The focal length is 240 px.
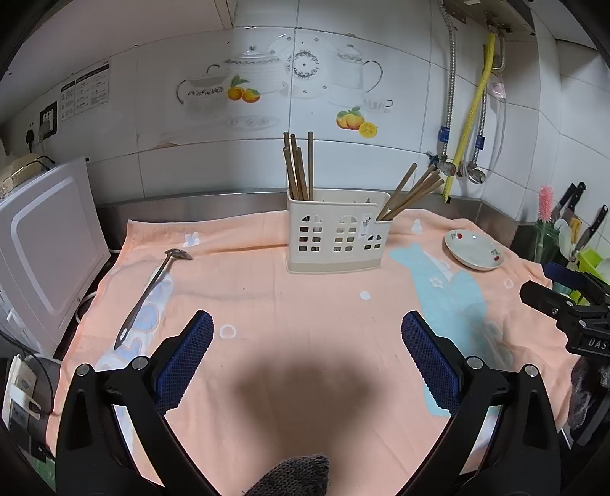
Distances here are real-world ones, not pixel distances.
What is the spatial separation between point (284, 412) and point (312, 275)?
0.259 m

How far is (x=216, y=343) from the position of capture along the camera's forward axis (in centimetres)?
28.7

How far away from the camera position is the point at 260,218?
0.481 meters

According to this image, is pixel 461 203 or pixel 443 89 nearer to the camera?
pixel 443 89

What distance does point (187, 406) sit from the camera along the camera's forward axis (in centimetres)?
19.8

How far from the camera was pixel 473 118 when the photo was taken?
42.2 cm

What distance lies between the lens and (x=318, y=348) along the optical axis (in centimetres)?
29.8

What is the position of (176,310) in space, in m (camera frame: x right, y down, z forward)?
(-0.201, 0.098, 0.313)

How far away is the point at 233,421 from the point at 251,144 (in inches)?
18.36

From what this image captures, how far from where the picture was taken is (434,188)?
0.336 m

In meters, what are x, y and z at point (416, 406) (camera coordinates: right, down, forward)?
(0.135, 0.198, 0.217)

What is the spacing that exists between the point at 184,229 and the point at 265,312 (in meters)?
0.271

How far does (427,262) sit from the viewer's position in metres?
0.498

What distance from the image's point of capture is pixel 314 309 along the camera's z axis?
0.361m

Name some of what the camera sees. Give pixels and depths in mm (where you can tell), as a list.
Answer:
- metal spoon (135, 311): 292 mm
- small white plate (475, 250): 536 mm
- white microwave (50, 248)
- cream utensil holder (337, 237): 405 mm
- peach towel (305, 324): 332 mm

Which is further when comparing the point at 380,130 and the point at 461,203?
the point at 461,203

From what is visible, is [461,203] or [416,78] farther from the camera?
[461,203]

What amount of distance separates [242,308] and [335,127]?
0.397m
